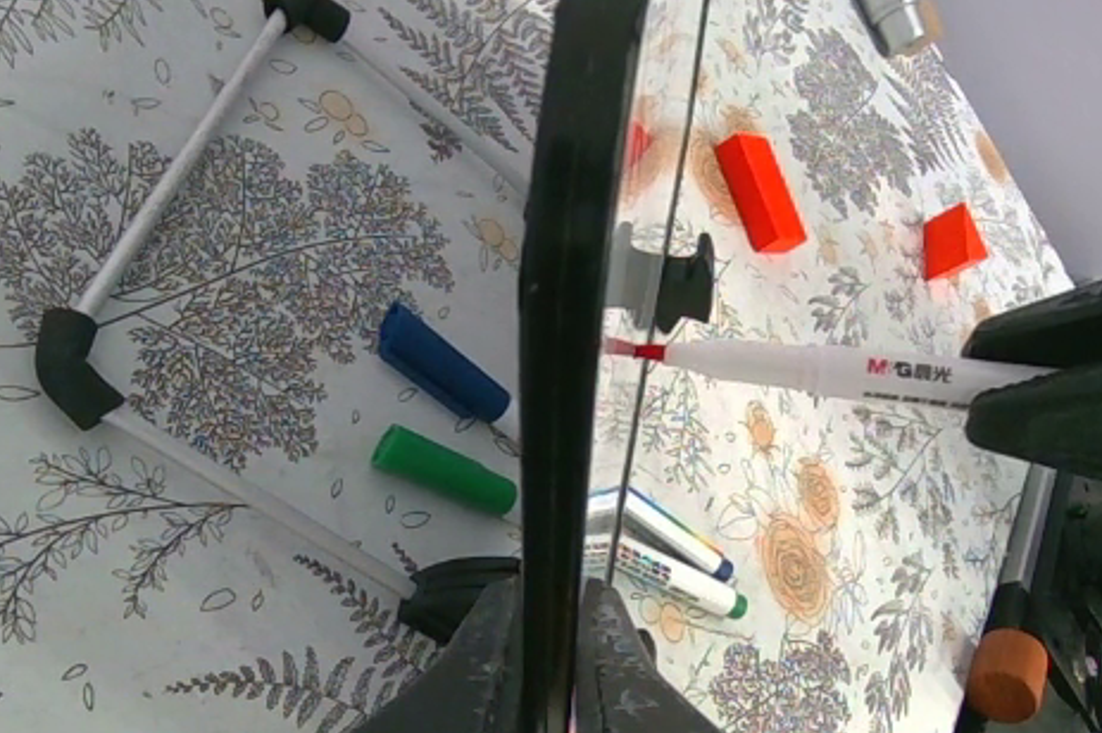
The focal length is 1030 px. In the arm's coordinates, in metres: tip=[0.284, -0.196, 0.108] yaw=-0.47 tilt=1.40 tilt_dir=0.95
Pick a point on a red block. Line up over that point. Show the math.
Red block: pixel (762, 201)
Where the gripper would land: (242, 731)
Gap right in the image ≈ 0.190 m
Gap up in the image ≈ 0.250 m
Image right, in the arm's axes = (cos(yaw), sin(yaw)) = (cos(-0.47), sin(-0.47)) = (0.892, -0.453)
Image up, in the arm's axes = (-sin(yaw), cos(yaw)) = (0.453, 0.892)
Move = gap right × image right + gap up × image up = 0.190 × (0.892, -0.453) + 0.250 × (0.453, 0.892) = (0.283, 0.137) m
Goal = tip + move = (0.284, -0.196) + (0.283, 0.137) = (0.567, -0.059) m
Length of the move = √(0.283² + 0.137²) = 0.314 m
Lined up before moving (within 0.02 m)? 0.314 ≥ 0.02, so no
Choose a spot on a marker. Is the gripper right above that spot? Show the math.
Marker: pixel (658, 569)
Where the gripper would land: (242, 731)
Gap right in the image ≈ 0.122 m
Gap up in the image ≈ 0.067 m
Image right, in the arm's axes = (cos(yaw), sin(yaw)) = (cos(-0.47), sin(-0.47)) = (0.892, -0.453)
Image up, in the arm's axes = (-sin(yaw), cos(yaw)) = (0.453, 0.892)
Move = gap right × image right + gap up × image up = 0.122 × (0.892, -0.453) + 0.067 × (0.453, 0.892) = (0.139, 0.004) m
Goal = tip + move = (0.284, -0.196) + (0.139, 0.004) = (0.423, -0.192) m
Length of the move = √(0.139² + 0.004²) = 0.139 m
Lined up (within 0.02 m)? 0.139 ≥ 0.02, so no
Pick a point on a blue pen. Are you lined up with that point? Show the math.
Blue pen: pixel (412, 348)
Where the gripper would land: (242, 731)
Gap right in the image ≈ 0.028 m
Gap up in the image ≈ 0.105 m
Image right, in the arm's axes = (cos(yaw), sin(yaw)) = (cos(-0.47), sin(-0.47)) = (0.892, -0.453)
Image up, in the arm's axes = (-sin(yaw), cos(yaw)) = (0.453, 0.892)
Move = gap right × image right + gap up × image up = 0.028 × (0.892, -0.453) + 0.105 × (0.453, 0.892) = (0.073, 0.081) m
Goal = tip + move = (0.284, -0.196) + (0.073, 0.081) = (0.357, -0.115) m
Length of the move = √(0.073² + 0.081²) = 0.109 m
Lined up (within 0.02 m)? 0.109 ≥ 0.02, so no
